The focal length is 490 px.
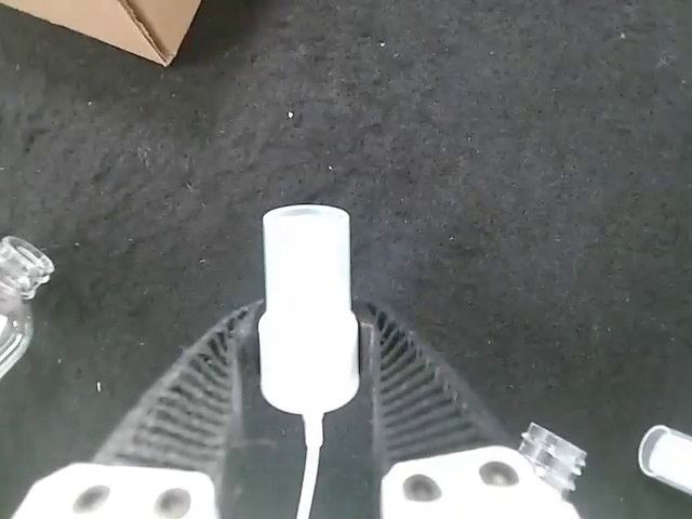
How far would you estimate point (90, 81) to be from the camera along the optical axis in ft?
0.642

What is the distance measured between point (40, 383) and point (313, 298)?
5.04 inches

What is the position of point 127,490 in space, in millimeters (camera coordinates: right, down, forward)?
(-32, 35, 73)

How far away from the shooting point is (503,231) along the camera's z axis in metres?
0.180

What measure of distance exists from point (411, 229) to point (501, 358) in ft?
0.183

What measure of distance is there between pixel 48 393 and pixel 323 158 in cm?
13.3

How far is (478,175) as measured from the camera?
183 millimetres

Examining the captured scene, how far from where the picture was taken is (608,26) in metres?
0.189

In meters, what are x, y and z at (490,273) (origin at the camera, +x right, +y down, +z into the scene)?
(0.055, 0.007, 0.178)

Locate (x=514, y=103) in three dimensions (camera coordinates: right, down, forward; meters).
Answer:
(0.066, -0.057, 0.186)

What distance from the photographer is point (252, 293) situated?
0.593 ft

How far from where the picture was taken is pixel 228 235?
0.184 metres

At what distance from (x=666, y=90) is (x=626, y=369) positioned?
4.13 inches

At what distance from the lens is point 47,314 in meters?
0.183

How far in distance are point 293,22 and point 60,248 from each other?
12.6 centimetres

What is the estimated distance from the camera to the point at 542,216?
0.180 meters

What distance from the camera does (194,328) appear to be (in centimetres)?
18.0

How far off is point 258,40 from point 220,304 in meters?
0.105
